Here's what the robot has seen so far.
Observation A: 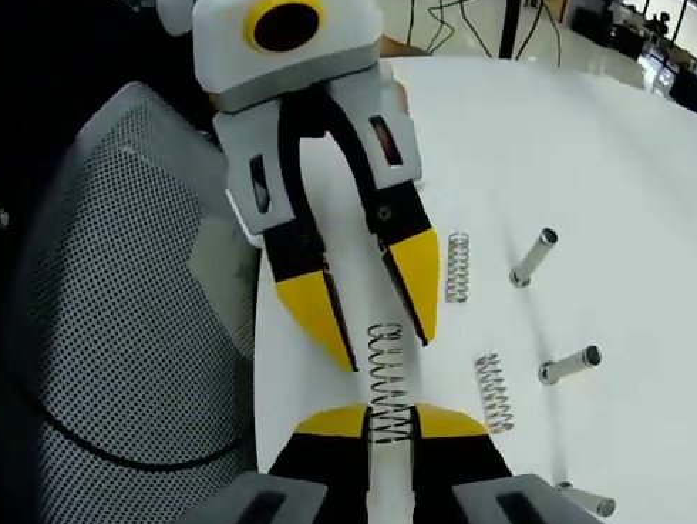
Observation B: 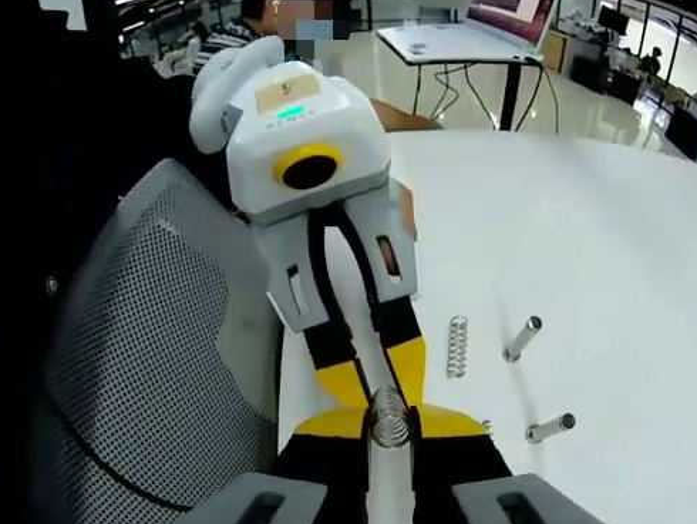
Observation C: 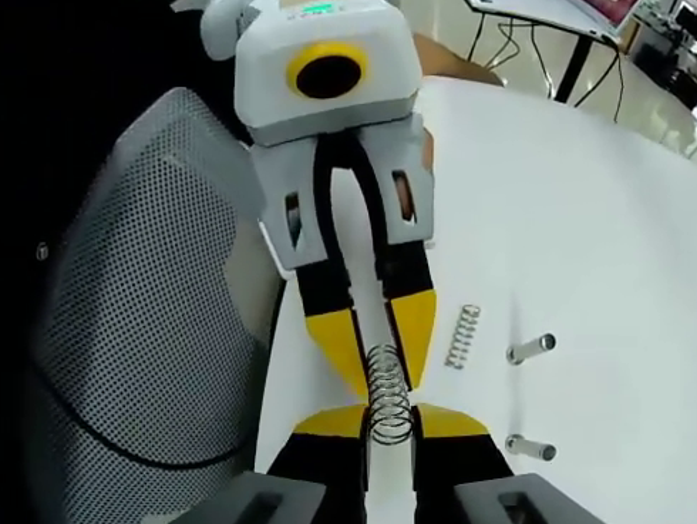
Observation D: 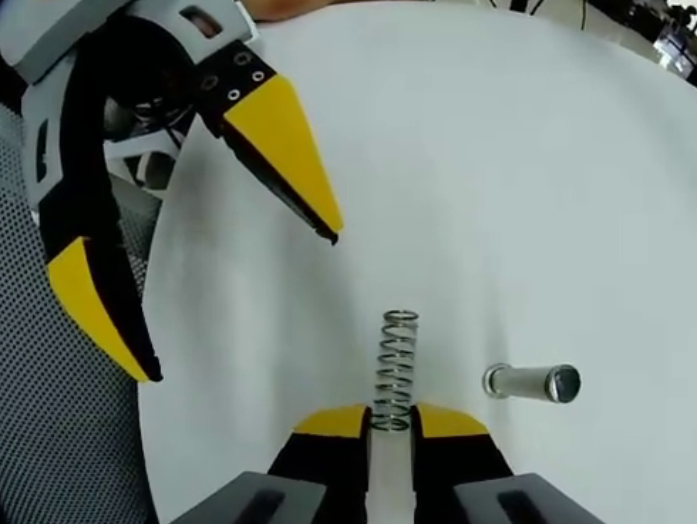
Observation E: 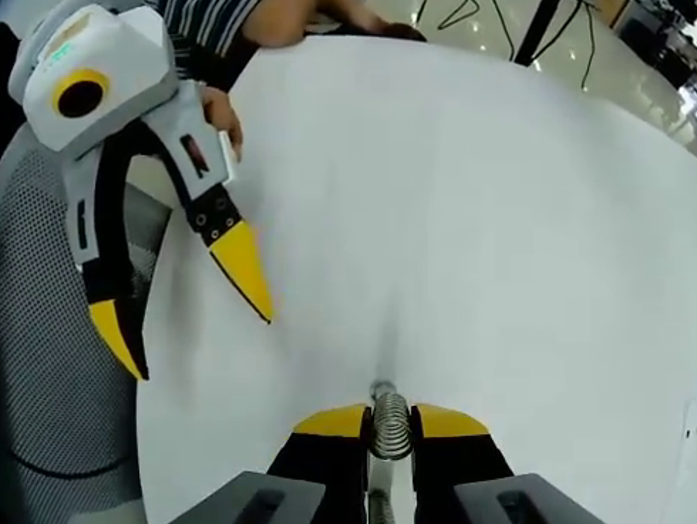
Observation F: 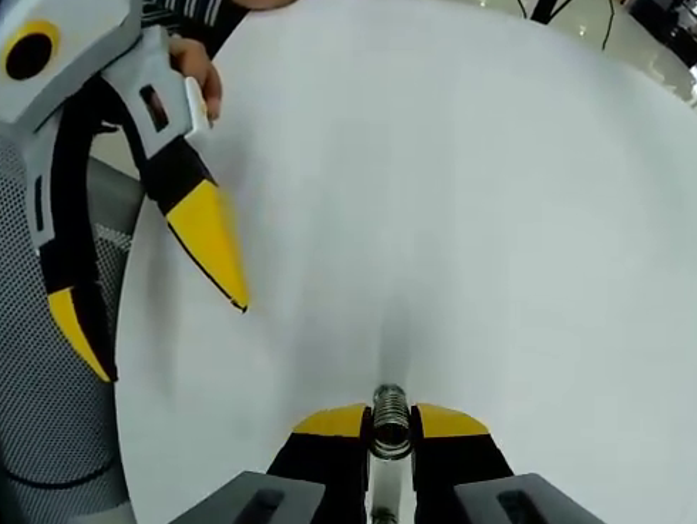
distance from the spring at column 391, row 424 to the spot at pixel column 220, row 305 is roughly 122 millimetres
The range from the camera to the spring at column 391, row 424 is 98 millimetres.
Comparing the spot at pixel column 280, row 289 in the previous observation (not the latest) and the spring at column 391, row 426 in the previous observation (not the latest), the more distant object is the spot at pixel column 280, row 289 in the previous observation (not the latest).
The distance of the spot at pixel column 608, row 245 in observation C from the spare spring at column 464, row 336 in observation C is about 212 millimetres.
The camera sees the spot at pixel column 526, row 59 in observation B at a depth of 367 millimetres.
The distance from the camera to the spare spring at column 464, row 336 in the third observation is 222 millimetres.
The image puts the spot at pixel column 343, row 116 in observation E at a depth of 268 millimetres.
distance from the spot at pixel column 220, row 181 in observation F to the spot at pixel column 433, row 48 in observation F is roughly 213 millimetres
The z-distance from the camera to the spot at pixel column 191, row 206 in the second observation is 227 millimetres.
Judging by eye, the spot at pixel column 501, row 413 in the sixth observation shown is 137 millimetres from the camera.
